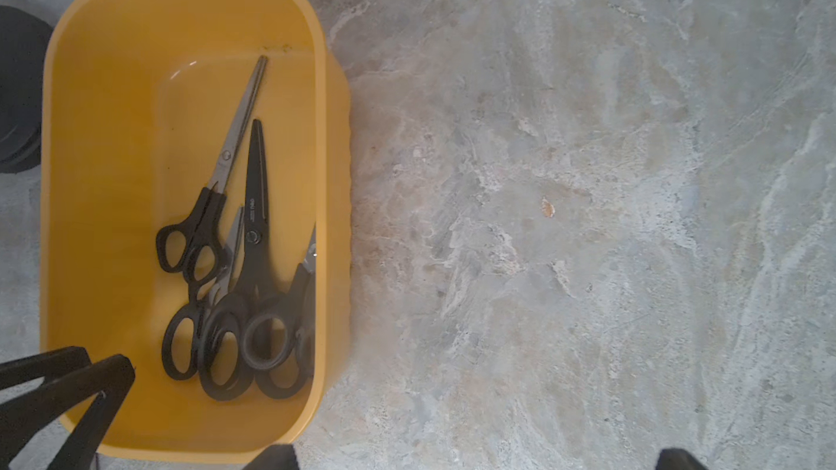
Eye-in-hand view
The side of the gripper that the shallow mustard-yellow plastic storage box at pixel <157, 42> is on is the left.
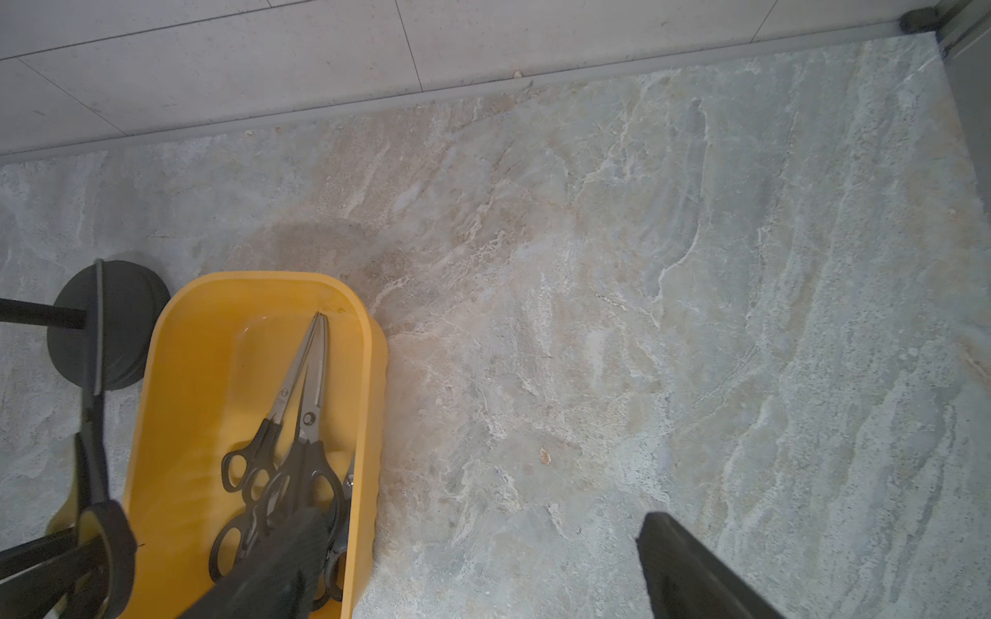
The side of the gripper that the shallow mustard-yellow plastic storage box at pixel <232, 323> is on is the left.
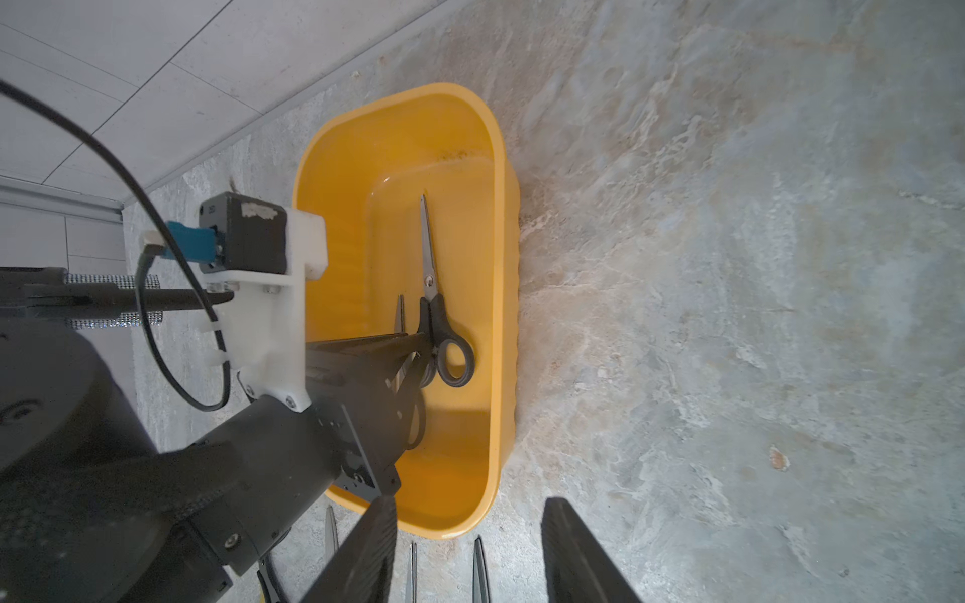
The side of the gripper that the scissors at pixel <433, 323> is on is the left.
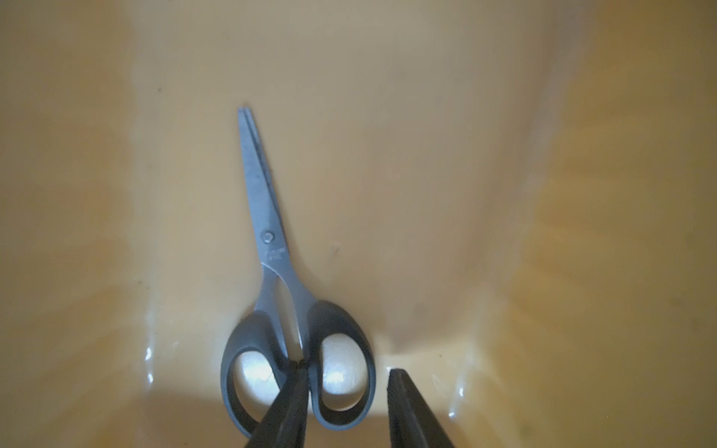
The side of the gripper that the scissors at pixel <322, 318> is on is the left.
